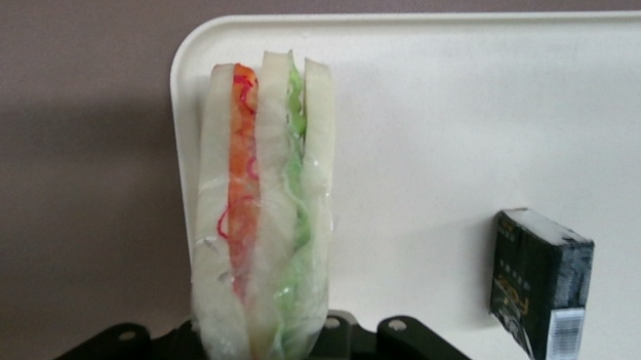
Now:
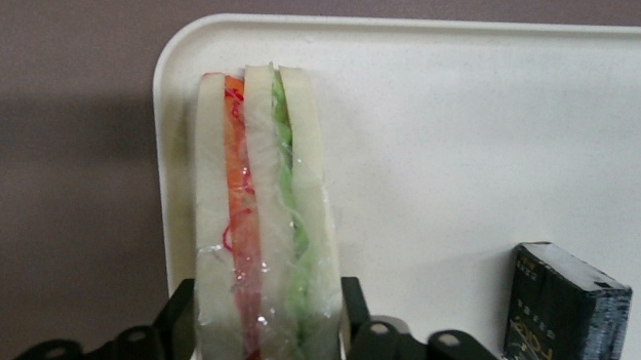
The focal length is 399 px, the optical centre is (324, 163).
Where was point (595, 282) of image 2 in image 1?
[563, 238]
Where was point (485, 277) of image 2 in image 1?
[471, 242]
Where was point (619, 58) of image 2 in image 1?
[583, 40]
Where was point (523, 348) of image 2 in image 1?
[505, 302]
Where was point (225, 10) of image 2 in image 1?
[229, 12]
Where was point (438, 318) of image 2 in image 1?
[429, 280]
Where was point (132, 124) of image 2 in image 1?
[152, 116]
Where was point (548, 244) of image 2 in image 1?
[525, 210]
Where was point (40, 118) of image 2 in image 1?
[71, 114]
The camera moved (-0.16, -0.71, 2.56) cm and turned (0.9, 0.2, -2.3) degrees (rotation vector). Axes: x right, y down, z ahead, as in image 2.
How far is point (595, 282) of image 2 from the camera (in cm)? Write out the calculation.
Match in image 1: (563, 238)
Lens distortion: small
Without the rotation = (563, 238) rotated by (-0.9, -0.2, 2.3) degrees = (559, 254)
Disparity in x = 559 - 595 = -36 px
Pixels from centre = 559 - 324 = 235 px
Depth = (focal length * move right - pixels from centre * move ahead) / disparity = (399 * (-0.16) - 235 * 2.56) / (-36) = (-63.84 - 601.6) / (-36) = -665.44 / (-36) = 18.5 cm
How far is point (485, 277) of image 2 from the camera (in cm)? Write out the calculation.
Match in image 1: (471, 242)
Lens distortion: small
Without the rotation = (471, 242) rotated by (-0.9, -0.2, 2.3) degrees = (466, 254)
Disparity in y = 254 - 277 = -23 px
Pixels from centre = 254 - 163 = 91 px
Depth = (focal length * move down - pixels from centre * move ahead) / disparity = (399 * (-0.71) - 91 * 2.56) / (-23) = (-283.29 - 232.96) / (-23) = -516.25 / (-23) = 22.4 cm
